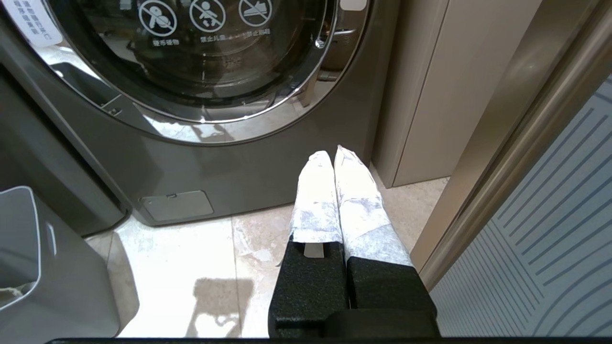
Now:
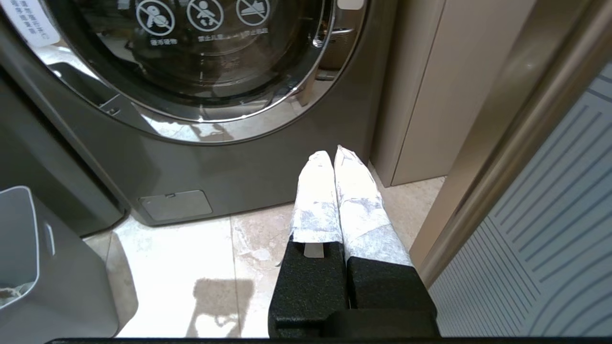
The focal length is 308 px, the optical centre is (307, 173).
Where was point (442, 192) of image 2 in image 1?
[445, 193]
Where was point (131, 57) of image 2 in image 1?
[133, 57]
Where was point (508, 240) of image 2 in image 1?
[512, 243]
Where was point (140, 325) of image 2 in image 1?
[141, 325]
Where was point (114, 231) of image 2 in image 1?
[116, 231]
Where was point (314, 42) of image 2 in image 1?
[317, 43]
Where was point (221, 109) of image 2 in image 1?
[223, 109]
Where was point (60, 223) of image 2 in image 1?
[62, 223]
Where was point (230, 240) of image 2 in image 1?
[231, 241]
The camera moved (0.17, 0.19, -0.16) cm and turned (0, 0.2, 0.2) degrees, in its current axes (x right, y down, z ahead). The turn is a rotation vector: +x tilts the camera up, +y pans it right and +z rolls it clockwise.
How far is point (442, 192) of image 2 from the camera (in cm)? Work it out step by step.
Match in image 1: (445, 193)
Lens distortion: small
Without the rotation = (445, 193) rotated by (0, -0.2, -0.2) degrees = (444, 192)
Parallax in x = 444 - 442 = 2 px, too small to triangulate
Estimated depth ≈ 43.5 cm
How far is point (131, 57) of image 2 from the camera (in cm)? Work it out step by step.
Match in image 1: (133, 57)
Lens distortion: small
Without the rotation = (133, 57) rotated by (0, -0.2, -0.2) degrees = (131, 57)
Parallax in x = 131 - 131 = 0 px, too small to triangulate
Estimated depth ≈ 50.6 cm
